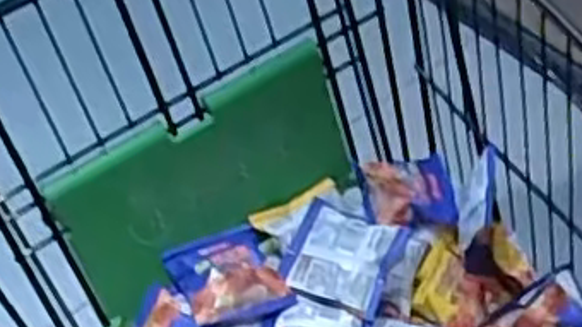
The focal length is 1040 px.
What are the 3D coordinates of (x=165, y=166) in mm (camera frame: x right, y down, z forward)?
(-101, 3, 835)

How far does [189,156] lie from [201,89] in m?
0.055

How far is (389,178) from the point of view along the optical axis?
0.891 meters

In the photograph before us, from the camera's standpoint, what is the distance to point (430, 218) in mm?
894

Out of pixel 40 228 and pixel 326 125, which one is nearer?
pixel 40 228

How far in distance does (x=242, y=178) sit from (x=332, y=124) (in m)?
0.095

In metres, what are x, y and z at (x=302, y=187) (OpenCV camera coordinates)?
(0.010, 0.021, 0.906)

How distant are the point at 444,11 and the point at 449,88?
68 millimetres

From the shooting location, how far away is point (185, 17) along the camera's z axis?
806mm

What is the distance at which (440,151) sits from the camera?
93.6 centimetres

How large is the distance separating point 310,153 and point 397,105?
0.307ft

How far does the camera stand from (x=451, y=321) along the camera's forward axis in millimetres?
852

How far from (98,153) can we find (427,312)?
0.297 m

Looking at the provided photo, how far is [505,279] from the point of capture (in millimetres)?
886

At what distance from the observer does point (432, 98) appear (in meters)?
0.935

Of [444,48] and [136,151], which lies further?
[444,48]

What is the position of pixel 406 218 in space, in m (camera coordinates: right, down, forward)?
(0.099, 0.047, 0.886)

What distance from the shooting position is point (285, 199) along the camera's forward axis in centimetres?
90.0

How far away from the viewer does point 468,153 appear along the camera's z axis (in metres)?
0.919

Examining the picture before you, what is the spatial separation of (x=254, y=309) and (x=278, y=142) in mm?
147
